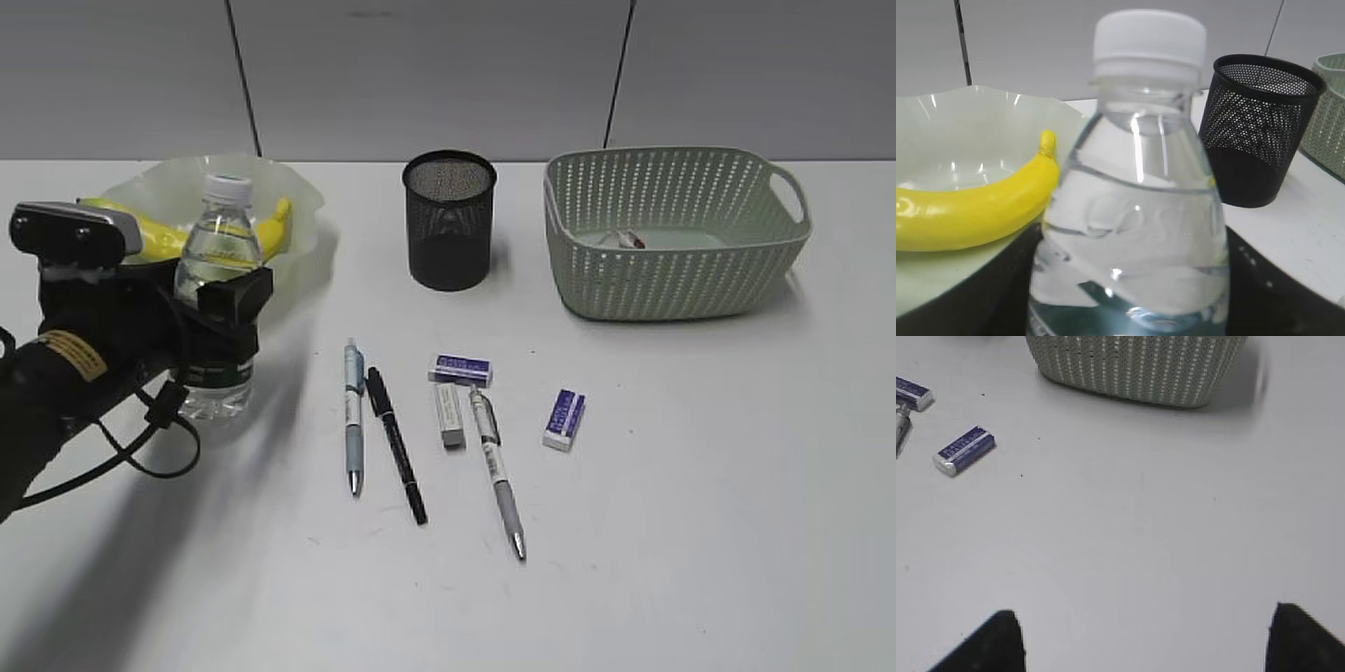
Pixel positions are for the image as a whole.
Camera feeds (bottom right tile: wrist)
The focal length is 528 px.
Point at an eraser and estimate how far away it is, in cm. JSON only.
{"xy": [965, 451], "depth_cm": 42.8}
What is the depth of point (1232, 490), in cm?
44.8
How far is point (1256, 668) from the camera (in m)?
0.359
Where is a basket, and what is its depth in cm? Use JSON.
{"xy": [1143, 348], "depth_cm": 43.7}
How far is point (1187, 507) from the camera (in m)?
0.433
